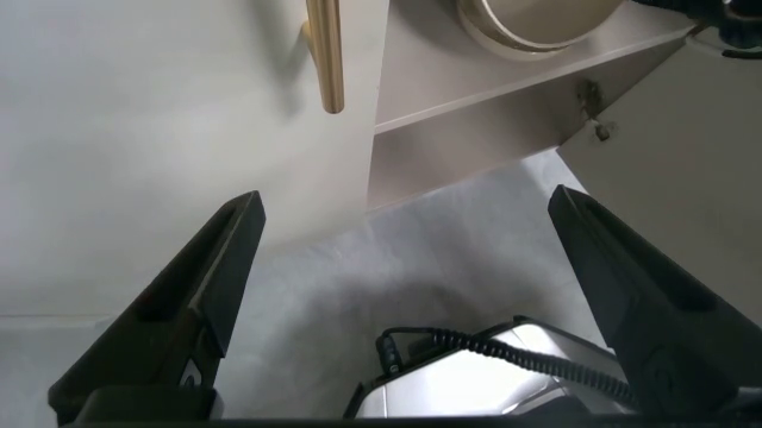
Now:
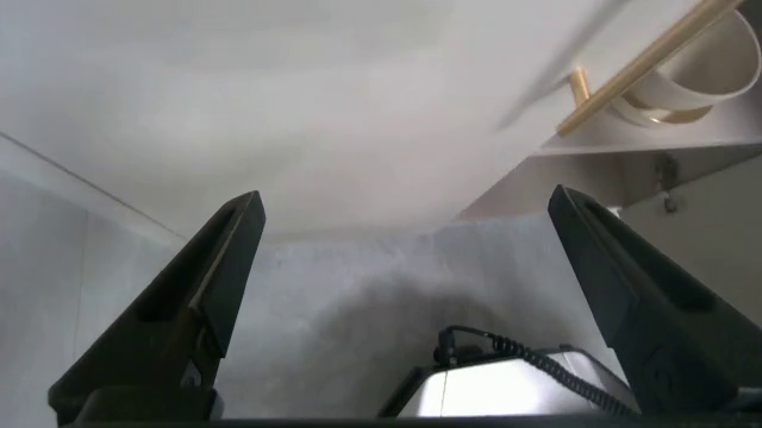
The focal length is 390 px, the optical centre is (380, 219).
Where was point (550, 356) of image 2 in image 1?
[498, 336]
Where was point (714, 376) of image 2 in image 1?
on the gripper
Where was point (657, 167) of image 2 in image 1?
[579, 93]
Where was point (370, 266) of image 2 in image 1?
[310, 277]
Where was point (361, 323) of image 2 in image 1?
[314, 340]
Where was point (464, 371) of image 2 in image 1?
[408, 377]
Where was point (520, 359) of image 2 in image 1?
[465, 350]
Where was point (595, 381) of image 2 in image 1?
[554, 350]
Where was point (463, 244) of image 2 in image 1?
[405, 227]
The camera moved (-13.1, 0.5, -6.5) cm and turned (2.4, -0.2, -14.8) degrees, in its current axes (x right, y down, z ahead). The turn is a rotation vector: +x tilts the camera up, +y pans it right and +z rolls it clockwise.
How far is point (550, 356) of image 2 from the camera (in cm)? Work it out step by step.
Match in image 1: (498, 336)
Lens distortion: small
With the camera's turn undone = (498, 336) rotated by (-2.4, 0.2, 14.8) degrees = (465, 381)
Shift in x = 465 - 550 = -85 px
Pixels from centre = 465 - 380 = 85 px
Depth = (focal length × move right - pixels from centre × move ahead) / shift = (390 × (-13.1) - 85 × (-6.5)) / (-85) = (-5109 - (-552.5)) / (-85) = -4556.5 / (-85) = 53.6 cm
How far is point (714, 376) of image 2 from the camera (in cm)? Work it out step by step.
Match in image 1: it moves with the camera, so can't triangulate
Depth ≈ 6.7 cm
